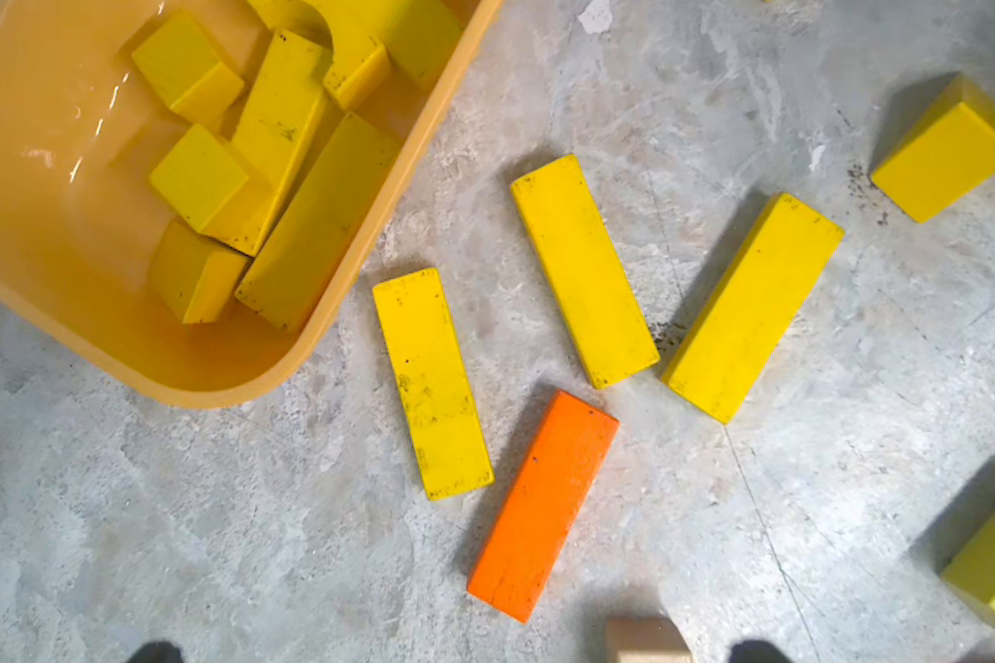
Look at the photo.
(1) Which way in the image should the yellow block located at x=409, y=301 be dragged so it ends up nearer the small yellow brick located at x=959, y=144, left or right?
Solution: right
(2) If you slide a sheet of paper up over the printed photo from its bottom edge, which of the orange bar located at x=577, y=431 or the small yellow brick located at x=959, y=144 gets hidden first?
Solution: the orange bar
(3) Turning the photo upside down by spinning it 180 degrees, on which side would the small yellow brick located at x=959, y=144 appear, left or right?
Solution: left
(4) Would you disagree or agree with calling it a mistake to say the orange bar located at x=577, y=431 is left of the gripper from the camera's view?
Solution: agree
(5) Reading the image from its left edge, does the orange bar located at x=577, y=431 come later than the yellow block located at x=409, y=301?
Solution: yes
